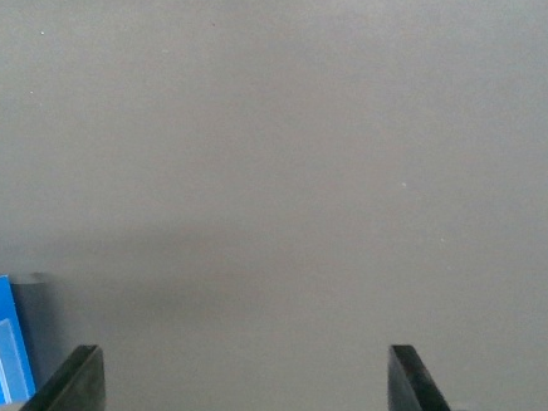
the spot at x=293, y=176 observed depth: 58 centimeters
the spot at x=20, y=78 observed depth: 56 centimeters
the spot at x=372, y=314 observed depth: 62 centimeters
